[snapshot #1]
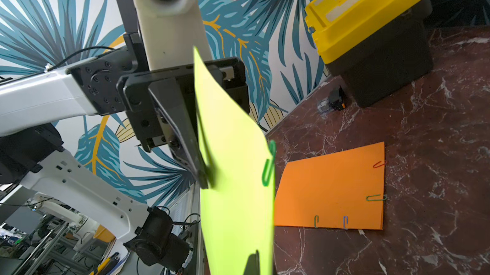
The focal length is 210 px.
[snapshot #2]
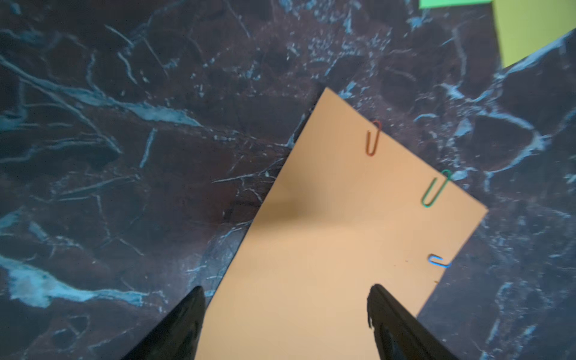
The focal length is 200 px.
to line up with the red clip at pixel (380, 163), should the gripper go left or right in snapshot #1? right
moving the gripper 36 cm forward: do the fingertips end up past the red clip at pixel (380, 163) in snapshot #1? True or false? true
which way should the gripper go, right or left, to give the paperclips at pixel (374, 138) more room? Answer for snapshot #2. left
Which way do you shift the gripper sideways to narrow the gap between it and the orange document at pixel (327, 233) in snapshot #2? right
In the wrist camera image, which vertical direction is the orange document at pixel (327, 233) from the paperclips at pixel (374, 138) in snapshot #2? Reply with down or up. down
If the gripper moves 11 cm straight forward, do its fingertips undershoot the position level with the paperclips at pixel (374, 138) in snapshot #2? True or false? false
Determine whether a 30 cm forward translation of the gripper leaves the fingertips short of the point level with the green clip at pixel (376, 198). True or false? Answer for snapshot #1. false
